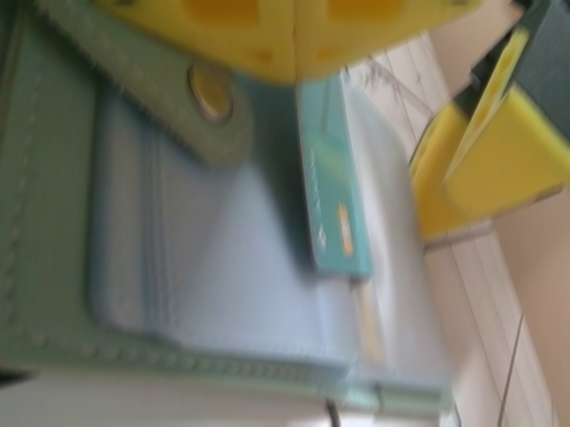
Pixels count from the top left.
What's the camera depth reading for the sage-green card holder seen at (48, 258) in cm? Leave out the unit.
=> 5.7
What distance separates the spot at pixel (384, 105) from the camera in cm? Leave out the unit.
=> 25.7
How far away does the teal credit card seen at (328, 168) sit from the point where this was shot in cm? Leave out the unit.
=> 11.9
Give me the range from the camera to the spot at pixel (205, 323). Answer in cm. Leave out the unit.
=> 7.5
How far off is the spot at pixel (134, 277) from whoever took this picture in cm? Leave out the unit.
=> 6.4
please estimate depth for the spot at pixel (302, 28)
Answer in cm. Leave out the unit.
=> 7.1
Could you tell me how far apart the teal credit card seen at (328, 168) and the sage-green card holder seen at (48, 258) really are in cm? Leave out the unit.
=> 7.4
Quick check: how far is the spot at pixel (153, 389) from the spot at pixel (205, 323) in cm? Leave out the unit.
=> 1.2
